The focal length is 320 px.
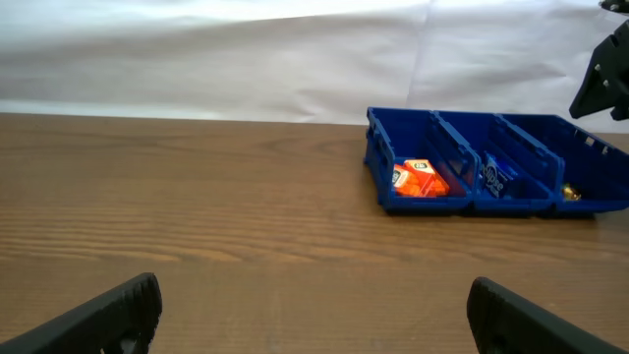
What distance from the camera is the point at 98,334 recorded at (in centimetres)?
7.4

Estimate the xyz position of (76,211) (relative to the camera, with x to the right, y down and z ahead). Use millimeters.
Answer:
(-264, 39, 360)

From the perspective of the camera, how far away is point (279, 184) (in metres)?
0.427

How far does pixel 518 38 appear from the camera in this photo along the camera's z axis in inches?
20.78

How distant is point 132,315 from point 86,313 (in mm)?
16

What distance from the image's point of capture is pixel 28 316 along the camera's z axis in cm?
25.3

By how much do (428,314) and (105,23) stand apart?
1.968 ft

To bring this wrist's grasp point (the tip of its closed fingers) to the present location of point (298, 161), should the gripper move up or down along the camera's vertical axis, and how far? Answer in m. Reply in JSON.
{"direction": "up", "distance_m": 0.060}

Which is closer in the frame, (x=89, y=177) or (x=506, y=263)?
(x=506, y=263)

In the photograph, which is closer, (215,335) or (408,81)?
(215,335)

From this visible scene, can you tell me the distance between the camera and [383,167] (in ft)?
1.250

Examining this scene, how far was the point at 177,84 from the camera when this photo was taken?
21.69 inches

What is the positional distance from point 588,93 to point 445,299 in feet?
0.928

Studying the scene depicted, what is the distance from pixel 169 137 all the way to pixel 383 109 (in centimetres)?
34.5

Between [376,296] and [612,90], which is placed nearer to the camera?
[376,296]

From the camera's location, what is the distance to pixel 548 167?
0.372 metres

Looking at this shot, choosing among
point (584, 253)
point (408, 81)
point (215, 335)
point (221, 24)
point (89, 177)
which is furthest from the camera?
point (408, 81)

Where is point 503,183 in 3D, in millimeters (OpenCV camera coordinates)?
(248, 7, 400)

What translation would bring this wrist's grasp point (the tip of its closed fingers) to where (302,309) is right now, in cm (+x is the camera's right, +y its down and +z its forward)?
(-0.5, 7.6, 17.5)

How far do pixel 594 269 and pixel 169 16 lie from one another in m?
0.642

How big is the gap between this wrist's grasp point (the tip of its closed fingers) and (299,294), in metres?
0.200

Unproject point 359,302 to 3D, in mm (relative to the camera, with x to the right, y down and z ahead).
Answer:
(45, 110, 280)

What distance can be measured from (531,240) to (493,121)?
0.188m

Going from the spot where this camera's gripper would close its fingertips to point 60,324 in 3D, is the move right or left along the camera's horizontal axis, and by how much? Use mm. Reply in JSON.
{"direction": "left", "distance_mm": 53}

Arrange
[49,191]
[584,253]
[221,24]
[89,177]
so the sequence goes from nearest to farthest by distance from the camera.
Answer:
[584,253]
[49,191]
[89,177]
[221,24]

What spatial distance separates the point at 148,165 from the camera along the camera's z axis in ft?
1.470

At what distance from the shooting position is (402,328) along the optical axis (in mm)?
260
